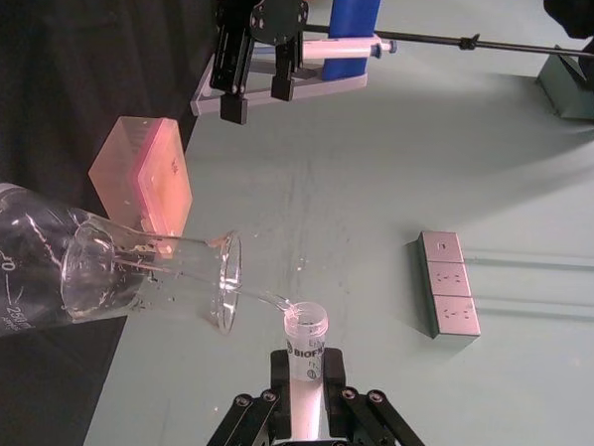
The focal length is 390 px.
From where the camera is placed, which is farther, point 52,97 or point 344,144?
point 344,144

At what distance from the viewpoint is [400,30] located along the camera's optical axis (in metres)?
1.574

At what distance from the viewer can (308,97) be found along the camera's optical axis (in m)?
1.247

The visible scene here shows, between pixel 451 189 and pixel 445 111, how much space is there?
33.8 centimetres

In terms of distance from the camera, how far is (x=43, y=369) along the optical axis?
286mm

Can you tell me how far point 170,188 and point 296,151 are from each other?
760 millimetres

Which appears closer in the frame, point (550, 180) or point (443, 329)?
point (443, 329)

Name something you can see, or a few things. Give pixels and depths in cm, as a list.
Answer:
- test tube (308, 341): 14.6 cm

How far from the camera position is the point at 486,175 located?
109.7 centimetres

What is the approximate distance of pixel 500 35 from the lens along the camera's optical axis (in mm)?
1597

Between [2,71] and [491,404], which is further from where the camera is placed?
[491,404]

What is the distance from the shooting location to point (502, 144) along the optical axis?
1.180 m

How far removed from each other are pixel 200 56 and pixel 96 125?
0.339 m

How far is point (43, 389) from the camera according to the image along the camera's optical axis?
0.946 feet

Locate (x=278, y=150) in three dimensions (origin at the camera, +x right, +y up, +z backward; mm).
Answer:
(-52, 204, -1101)

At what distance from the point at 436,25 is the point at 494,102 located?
53.0 centimetres

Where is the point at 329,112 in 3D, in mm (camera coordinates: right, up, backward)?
(99, 341, -1211)

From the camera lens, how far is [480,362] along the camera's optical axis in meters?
0.783
